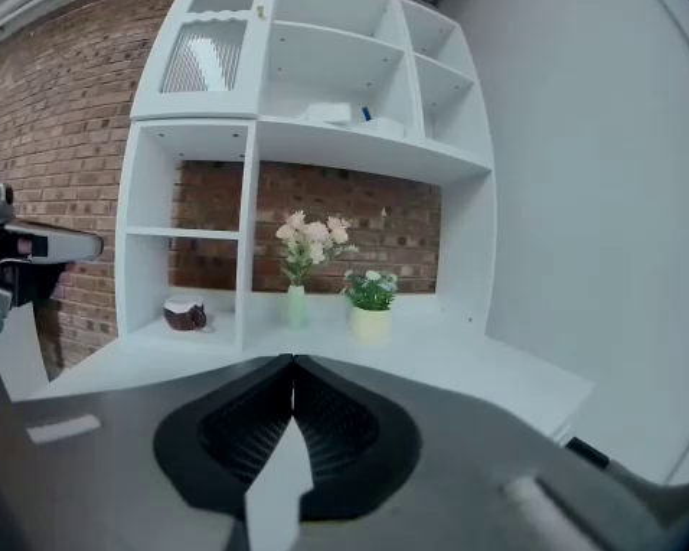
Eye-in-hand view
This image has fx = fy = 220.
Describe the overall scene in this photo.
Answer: A white desk with a tall shelving unit stands against a red brick wall, next to a plain pale wall on the right. Flowers in a vase, a potted plant and a small brown and white object sit on it. Dark gripper parts fill the foreground.
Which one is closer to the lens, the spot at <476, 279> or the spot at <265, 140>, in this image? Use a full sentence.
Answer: Between the spot at <476, 279> and the spot at <265, 140>, the one that comes first in depth is the spot at <265, 140>.
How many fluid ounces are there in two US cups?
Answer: 16 fluid ounces
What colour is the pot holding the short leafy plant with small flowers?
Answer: Pale yellow
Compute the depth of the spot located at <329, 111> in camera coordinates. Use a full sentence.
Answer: The camera depth at the spot located at <329, 111> is 15.8in.
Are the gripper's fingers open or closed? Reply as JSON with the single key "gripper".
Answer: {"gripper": "closed"}
